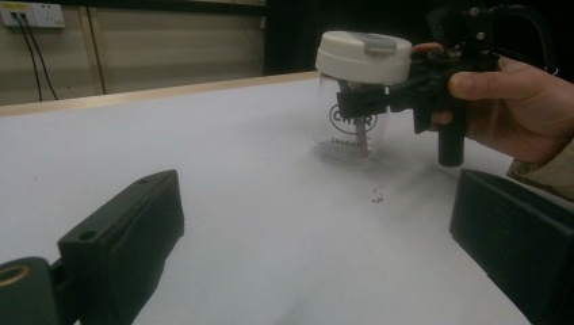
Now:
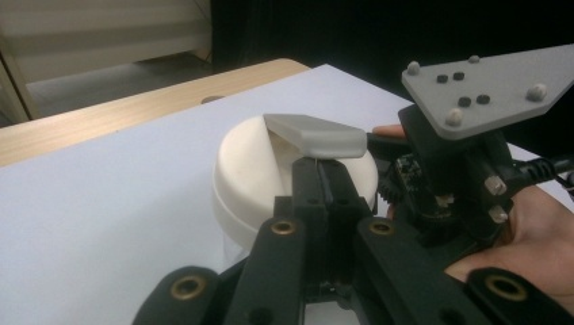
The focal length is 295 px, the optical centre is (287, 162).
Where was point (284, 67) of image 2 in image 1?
hidden
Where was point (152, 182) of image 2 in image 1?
[251, 111]
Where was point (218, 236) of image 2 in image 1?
[300, 136]
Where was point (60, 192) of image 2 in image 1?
[195, 110]
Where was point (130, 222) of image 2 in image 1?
[242, 125]
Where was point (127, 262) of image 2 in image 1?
[245, 139]
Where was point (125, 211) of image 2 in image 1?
[237, 121]
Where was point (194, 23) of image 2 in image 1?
[248, 62]
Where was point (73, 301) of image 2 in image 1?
[217, 149]
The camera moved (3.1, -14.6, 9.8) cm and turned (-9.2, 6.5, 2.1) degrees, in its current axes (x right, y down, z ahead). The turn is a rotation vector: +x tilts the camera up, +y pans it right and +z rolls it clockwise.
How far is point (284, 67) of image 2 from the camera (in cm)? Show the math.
In image 1: hidden, so can't triangulate
Depth by eye ≈ 58.8 cm
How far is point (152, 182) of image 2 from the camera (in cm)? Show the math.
In image 1: (251, 111)
Lens distortion: small
Without the rotation = (251, 111) rotated by (9.2, -6.5, -2.1) degrees = (211, 61)
Parallax in y = 61 - 182 = -121 px
Pixels from centre = 61 - 162 = -101 px
Depth = (focal length × move down - pixels from centre × move ahead) / parallax = (295 × (-14.6) - (-101) × 9.8) / (-121) = (-4307 - (-989.8)) / (-121) = -3317.2 / (-121) = 27.4 cm
